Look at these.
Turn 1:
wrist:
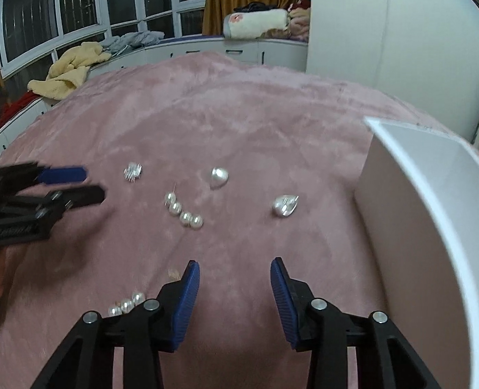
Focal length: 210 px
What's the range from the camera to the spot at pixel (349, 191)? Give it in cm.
21.7
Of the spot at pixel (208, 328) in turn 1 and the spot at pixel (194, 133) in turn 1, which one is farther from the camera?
spot at pixel (194, 133) in turn 1
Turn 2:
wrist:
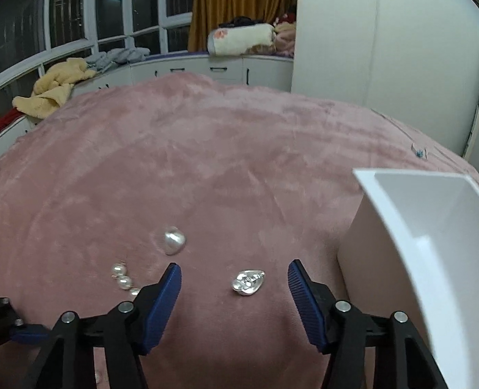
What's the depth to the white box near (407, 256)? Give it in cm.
7.6
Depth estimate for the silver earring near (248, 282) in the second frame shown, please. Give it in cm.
15.1
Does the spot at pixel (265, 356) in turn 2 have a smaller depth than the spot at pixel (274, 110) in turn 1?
Yes
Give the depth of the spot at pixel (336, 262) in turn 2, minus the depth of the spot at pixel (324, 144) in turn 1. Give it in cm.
-9.8
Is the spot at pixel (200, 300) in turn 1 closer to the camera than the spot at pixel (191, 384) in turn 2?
No
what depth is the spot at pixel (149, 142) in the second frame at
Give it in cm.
28.3
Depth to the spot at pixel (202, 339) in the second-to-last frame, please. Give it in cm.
11.9
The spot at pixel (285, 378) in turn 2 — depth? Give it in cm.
10.0
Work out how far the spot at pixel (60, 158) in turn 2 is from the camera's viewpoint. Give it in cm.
22.4
